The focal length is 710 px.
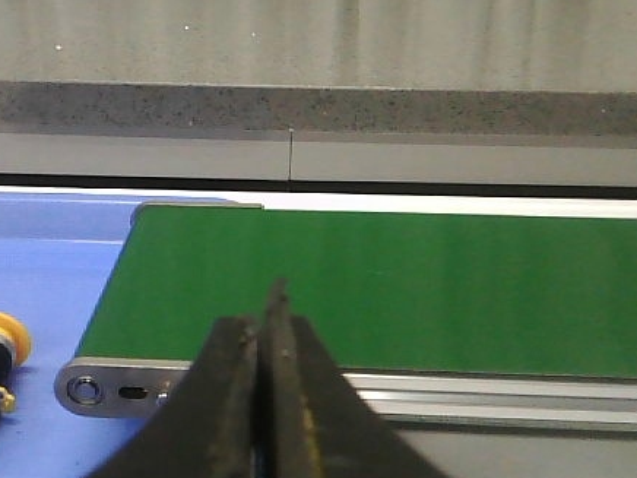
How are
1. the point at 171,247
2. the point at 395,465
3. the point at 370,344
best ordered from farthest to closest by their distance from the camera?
1. the point at 171,247
2. the point at 370,344
3. the point at 395,465

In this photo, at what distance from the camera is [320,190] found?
0.639m

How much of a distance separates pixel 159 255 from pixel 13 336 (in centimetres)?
9.0

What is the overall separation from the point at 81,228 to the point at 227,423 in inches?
18.40

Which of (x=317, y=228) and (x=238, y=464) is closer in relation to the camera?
(x=238, y=464)

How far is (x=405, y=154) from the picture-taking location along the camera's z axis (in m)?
0.621

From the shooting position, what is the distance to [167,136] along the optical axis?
0.598 metres

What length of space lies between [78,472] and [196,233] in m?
0.140

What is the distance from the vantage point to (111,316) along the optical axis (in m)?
0.331

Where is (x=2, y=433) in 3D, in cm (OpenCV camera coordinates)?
(-15.7, 9.6, 35.2)

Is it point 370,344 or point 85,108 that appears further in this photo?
point 85,108

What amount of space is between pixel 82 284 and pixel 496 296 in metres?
0.266

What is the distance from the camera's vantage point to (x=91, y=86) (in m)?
0.567

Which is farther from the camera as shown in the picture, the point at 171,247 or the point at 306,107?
the point at 306,107

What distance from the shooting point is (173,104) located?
579 mm

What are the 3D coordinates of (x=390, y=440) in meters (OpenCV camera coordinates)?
(0.008, 0.022, 0.081)

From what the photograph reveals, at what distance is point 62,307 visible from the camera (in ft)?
1.463

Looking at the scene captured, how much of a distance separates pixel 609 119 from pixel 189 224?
0.374 meters

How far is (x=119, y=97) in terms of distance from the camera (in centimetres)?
57.3

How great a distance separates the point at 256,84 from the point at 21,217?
0.696 ft

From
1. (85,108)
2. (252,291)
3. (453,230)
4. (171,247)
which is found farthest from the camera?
(85,108)

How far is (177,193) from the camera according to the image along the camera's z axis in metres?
0.613

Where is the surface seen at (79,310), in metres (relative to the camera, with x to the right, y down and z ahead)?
(-0.150, 0.045, 0.444)
